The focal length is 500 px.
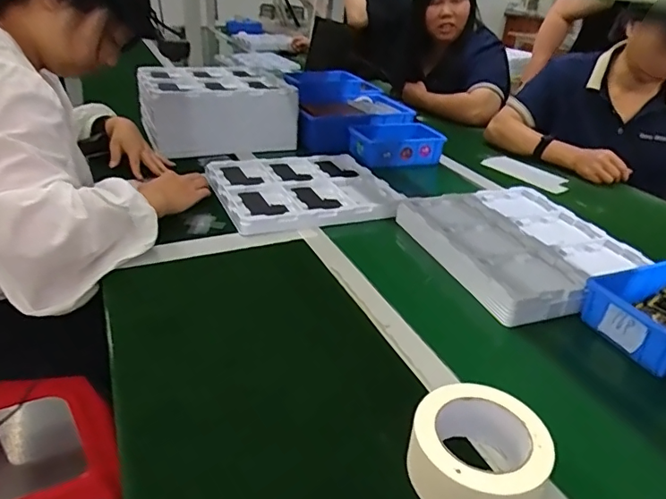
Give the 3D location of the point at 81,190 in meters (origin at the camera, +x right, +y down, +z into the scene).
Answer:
(-0.353, -0.084, 0.709)

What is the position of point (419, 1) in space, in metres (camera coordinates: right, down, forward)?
(0.261, -0.750, 1.521)

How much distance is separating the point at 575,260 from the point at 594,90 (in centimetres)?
72.5

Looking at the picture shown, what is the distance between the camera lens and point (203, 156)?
1158 mm

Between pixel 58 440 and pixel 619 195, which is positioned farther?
pixel 58 440

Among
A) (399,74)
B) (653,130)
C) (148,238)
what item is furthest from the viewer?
(399,74)

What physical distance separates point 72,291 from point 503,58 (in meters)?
1.38

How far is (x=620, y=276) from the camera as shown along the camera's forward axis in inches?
25.48

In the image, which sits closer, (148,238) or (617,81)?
(148,238)

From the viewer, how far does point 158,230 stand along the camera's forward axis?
2.447 feet

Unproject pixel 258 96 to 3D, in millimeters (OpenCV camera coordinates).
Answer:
(-167, -342, 1124)

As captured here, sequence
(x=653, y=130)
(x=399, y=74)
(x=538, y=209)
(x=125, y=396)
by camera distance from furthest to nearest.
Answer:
(x=399, y=74) > (x=653, y=130) > (x=538, y=209) > (x=125, y=396)

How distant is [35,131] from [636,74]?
1.26m

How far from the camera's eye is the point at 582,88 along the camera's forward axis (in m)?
1.26

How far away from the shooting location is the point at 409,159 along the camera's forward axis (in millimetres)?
1121

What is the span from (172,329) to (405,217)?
422 millimetres

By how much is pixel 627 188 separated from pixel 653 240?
250mm

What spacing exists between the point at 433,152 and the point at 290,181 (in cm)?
38.5

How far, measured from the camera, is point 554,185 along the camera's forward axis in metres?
1.08

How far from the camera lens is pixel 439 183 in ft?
3.98

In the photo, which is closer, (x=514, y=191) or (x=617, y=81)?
(x=514, y=191)

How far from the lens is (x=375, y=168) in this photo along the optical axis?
1064 millimetres

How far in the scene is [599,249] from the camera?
29.99 inches
